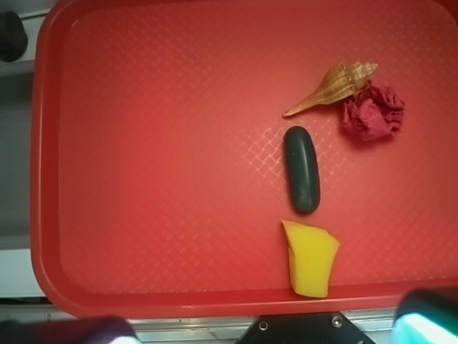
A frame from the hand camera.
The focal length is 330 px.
> Suppose a haze effect is added that grows stronger toward the bottom of the picture; which of the yellow sponge or the plastic pickle looks hazier?
The yellow sponge
> Pushing the plastic pickle rightward: does that bring it nearer the image centre?
No
> If y increases upward from the bottom of the image, is the y of the yellow sponge minus the y of the plastic pickle negative or positive?
Negative
